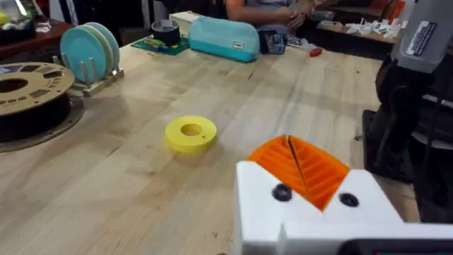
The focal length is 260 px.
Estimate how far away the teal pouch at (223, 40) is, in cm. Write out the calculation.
Actual size: about 10.1 cm
Endpoints: (220, 55), (228, 21)
Size in the image = sqrt((228 - 220)^2 + (55 - 21)^2) = 35 px
Depth = focal length * actual size / size in the image = 260 * 10.1 / 35 = 75.0 cm
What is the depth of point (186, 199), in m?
0.350
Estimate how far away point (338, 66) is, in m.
0.778
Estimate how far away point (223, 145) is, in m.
0.447
